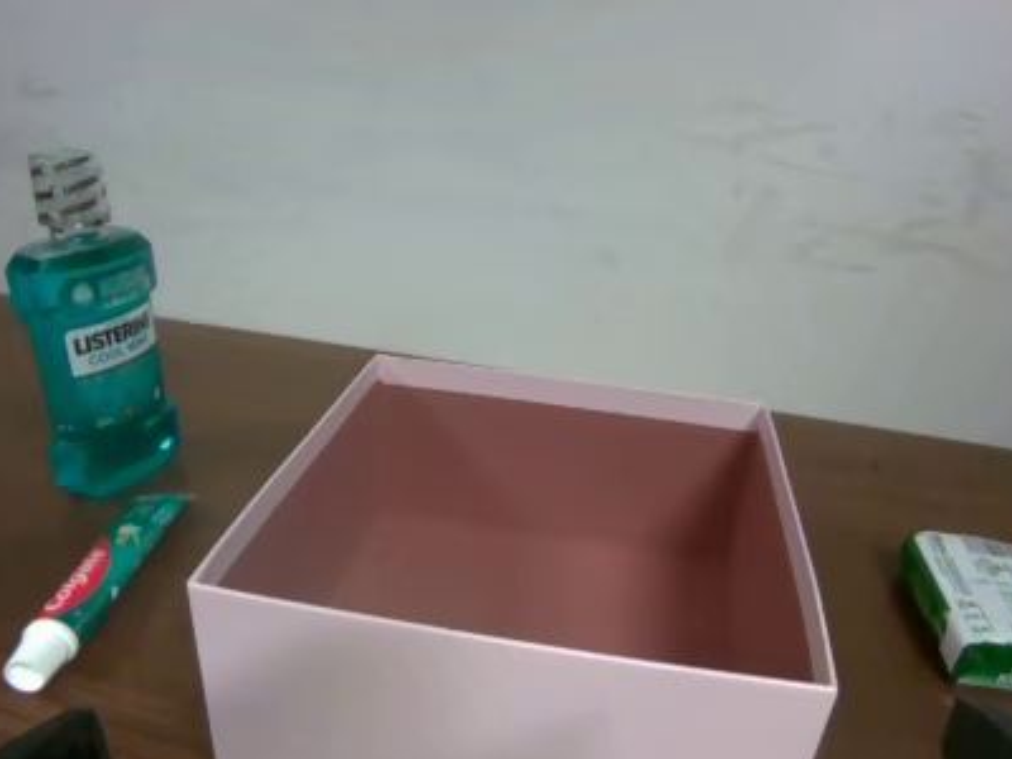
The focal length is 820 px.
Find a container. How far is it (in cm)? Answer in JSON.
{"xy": [512, 729], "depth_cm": 25.9}
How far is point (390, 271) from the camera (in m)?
0.635
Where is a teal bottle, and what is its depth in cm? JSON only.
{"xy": [87, 342], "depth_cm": 41.4}
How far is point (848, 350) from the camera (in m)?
0.581
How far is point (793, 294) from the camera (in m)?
0.572
